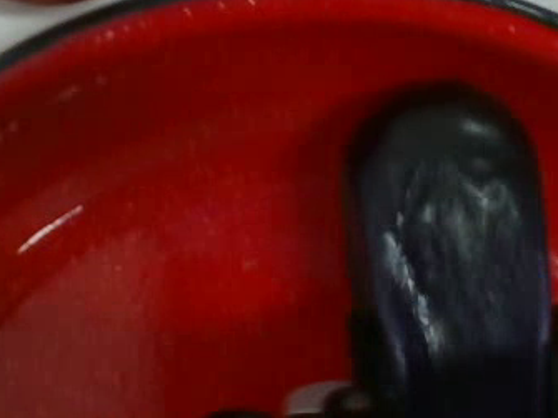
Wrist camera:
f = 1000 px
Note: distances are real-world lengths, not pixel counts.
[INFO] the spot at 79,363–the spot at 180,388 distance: 22 millimeters
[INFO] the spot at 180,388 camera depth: 214 millimeters
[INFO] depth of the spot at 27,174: 208 millimeters
